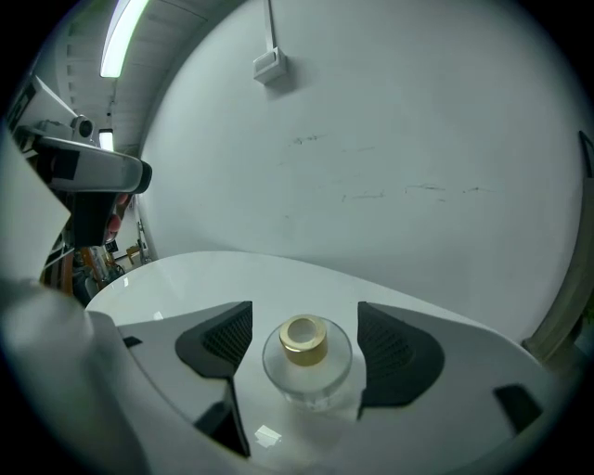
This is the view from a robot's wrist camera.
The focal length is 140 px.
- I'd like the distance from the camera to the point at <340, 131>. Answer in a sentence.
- The point at <340, 131> lies at roughly 0.26 metres from the camera.
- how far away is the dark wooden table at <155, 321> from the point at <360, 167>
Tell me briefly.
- This photo doesn't show any dark wooden table.
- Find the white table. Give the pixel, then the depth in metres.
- <187, 277>, 0.44 metres
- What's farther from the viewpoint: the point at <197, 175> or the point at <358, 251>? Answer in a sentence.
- When the point at <197, 175> and the point at <358, 251> are compared by camera distance, the farther is the point at <197, 175>.
